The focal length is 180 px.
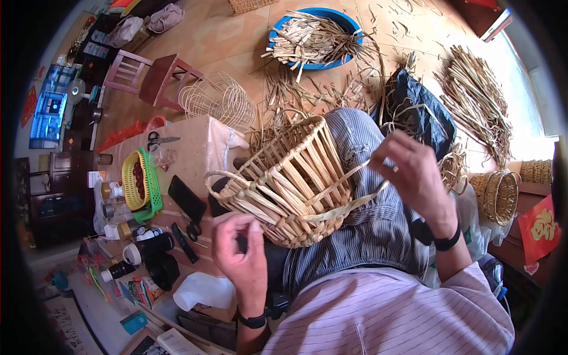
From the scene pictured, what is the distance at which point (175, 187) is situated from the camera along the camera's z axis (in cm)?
64.9

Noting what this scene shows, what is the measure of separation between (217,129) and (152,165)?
0.927ft

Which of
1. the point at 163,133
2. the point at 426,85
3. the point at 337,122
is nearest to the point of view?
the point at 337,122

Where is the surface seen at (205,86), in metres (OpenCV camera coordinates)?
(-0.391, -0.453, 0.707)

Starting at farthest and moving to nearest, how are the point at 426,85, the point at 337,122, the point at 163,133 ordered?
the point at 426,85, the point at 163,133, the point at 337,122

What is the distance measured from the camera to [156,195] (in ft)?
1.649

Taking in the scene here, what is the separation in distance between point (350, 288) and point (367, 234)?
0.131 m

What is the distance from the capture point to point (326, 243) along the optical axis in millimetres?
362

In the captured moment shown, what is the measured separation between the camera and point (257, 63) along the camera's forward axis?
85.9 cm

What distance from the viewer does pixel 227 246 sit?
223 mm

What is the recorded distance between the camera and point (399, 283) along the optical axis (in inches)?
9.45

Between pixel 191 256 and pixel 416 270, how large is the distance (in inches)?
24.94

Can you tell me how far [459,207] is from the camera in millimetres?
607

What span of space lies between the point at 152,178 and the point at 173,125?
19.6 centimetres

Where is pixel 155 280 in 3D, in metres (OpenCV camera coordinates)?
(-0.528, 0.395, 0.496)

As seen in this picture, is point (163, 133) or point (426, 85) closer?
point (163, 133)

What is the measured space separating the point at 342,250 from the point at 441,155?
2.239 feet

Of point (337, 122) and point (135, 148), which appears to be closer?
point (337, 122)

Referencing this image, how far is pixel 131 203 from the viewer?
0.485 metres

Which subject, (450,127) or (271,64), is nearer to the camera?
(450,127)

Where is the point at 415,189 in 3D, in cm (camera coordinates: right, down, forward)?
(16.3, 1.0, 19.0)

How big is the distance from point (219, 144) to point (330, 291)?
1.613 feet

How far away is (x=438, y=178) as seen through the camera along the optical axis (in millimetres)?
186
